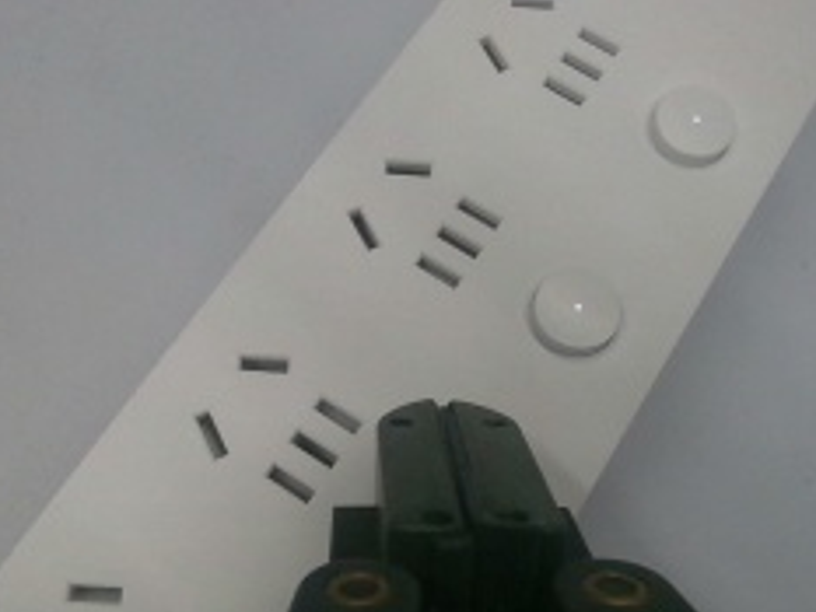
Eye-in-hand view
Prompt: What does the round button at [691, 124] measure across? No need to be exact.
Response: The round button at [691, 124] is roughly 14 mm across.

